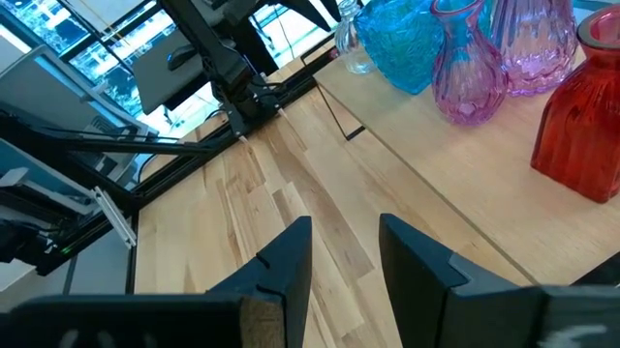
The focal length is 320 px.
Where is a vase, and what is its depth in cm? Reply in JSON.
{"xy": [470, 81], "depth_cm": 25.2}
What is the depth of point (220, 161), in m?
0.71
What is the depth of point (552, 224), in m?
0.21
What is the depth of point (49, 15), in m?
2.73
